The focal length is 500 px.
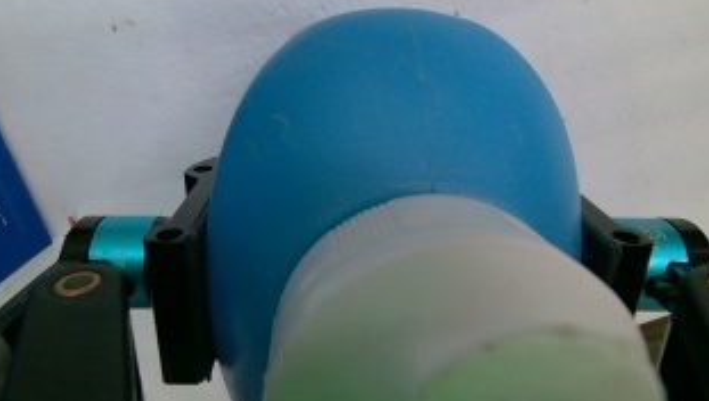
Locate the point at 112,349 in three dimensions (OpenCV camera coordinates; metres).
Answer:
(-0.034, 0.021, 0.068)

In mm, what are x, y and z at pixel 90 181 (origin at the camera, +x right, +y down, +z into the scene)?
(-119, -9, 217)

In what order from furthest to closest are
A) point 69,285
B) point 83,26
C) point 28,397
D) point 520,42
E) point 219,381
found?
point 219,381
point 520,42
point 83,26
point 69,285
point 28,397

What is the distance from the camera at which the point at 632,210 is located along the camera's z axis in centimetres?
24.9

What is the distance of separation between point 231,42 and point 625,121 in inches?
7.27

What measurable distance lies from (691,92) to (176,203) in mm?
245

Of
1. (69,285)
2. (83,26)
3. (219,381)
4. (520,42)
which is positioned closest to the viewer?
(69,285)

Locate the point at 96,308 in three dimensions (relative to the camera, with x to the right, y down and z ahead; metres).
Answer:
(-0.040, 0.017, 0.075)

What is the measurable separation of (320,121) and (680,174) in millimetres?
229

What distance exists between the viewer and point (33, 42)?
7.76 inches

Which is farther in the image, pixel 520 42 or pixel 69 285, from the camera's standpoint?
pixel 520 42

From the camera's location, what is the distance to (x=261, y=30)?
0.207 meters

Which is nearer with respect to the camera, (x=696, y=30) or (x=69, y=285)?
(x=69, y=285)

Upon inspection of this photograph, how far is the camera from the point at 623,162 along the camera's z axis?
0.242 meters

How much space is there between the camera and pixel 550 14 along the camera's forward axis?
0.715 ft

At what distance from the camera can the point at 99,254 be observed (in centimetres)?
9.6

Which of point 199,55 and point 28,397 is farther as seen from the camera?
point 199,55

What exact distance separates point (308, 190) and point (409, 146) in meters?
0.019

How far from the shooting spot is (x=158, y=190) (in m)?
0.221

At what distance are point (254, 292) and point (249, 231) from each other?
11 millimetres

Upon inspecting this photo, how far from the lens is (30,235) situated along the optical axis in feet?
0.674

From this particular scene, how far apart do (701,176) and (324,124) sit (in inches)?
9.35

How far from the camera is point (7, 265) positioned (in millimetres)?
188
